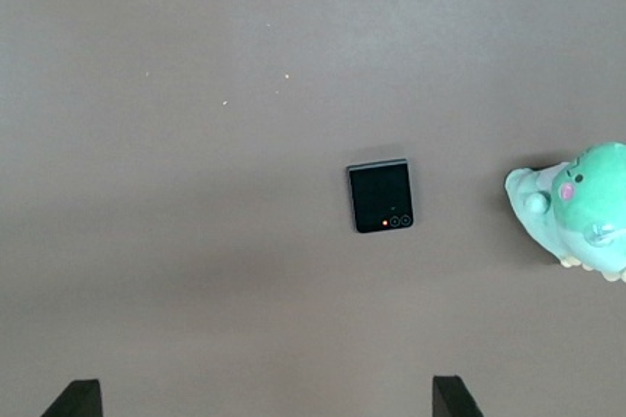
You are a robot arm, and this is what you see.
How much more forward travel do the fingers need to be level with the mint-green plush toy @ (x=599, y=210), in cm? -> 34.8 centimeters
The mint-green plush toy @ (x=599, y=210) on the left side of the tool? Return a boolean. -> false
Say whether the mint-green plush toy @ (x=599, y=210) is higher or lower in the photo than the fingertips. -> higher
